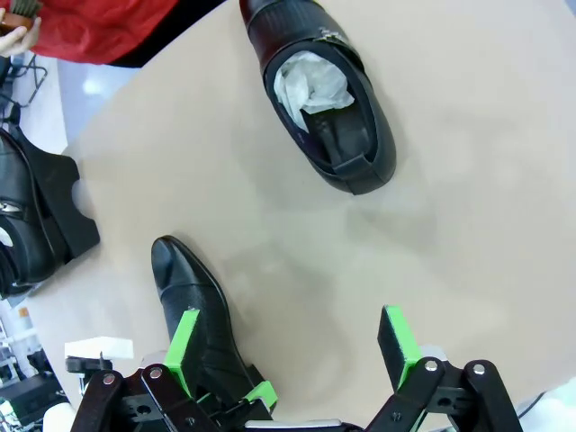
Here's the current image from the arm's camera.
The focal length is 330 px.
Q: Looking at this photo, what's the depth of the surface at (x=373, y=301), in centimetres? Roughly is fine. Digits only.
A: 33
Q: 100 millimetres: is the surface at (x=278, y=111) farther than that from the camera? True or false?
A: True.
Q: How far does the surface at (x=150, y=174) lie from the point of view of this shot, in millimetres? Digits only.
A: 417
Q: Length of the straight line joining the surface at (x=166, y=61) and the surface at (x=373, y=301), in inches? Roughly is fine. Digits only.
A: 16
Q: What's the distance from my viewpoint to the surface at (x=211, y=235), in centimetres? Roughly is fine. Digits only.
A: 39
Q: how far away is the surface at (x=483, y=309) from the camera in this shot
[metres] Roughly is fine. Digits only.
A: 0.28
